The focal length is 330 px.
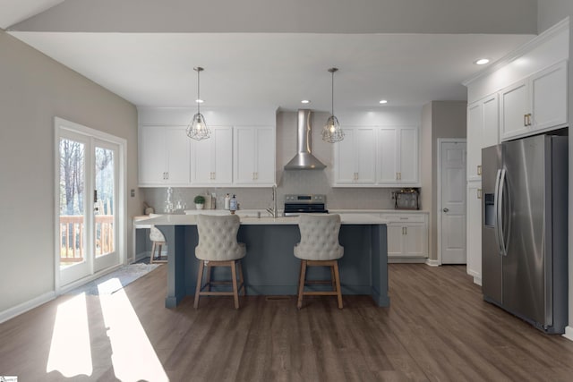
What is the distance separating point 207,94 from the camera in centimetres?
507

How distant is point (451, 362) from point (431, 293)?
169cm

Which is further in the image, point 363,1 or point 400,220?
point 400,220

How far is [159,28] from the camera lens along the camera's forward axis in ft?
10.1

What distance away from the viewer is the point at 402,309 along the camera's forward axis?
11.3ft

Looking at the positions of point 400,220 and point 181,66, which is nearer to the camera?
point 181,66

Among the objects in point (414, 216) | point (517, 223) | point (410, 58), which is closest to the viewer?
point (517, 223)

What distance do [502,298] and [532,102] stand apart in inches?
75.8

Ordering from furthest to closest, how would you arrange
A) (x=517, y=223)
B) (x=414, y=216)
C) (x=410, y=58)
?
1. (x=414, y=216)
2. (x=410, y=58)
3. (x=517, y=223)

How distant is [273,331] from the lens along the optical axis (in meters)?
2.87

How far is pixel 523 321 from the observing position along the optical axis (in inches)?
122

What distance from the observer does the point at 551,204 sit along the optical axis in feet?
9.17

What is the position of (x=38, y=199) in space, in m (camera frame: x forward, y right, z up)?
(3.54, -2.61, -0.09)

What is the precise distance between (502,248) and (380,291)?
123 centimetres

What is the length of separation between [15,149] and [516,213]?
4.76 m

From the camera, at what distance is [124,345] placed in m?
2.61

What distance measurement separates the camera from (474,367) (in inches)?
90.2

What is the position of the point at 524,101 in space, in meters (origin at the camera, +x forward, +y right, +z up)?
(3.35, 2.38, 0.89)

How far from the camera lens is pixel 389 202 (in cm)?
622

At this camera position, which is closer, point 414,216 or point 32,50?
point 32,50

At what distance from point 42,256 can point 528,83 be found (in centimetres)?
529

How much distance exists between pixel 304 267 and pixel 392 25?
97.5 inches

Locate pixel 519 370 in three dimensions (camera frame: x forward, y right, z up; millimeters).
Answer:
(2246, 1564, -1207)
